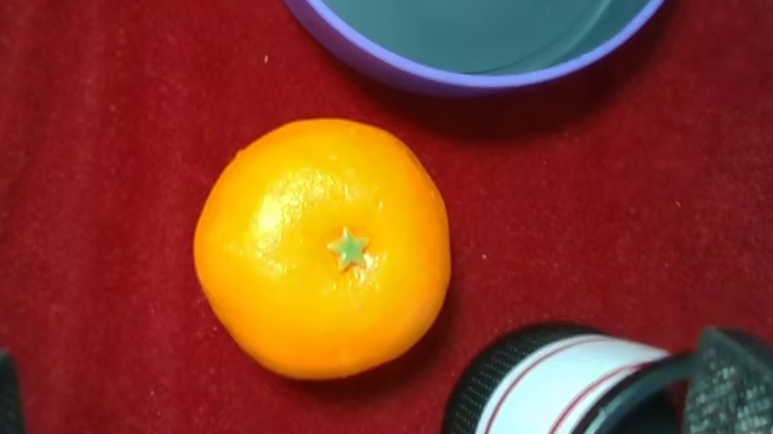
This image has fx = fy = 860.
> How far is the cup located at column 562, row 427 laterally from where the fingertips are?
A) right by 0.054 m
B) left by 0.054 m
A) right by 0.054 m
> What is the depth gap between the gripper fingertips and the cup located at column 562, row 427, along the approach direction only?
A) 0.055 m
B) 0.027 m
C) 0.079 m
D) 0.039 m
C) 0.079 m
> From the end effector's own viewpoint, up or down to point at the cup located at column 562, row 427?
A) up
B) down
B) down
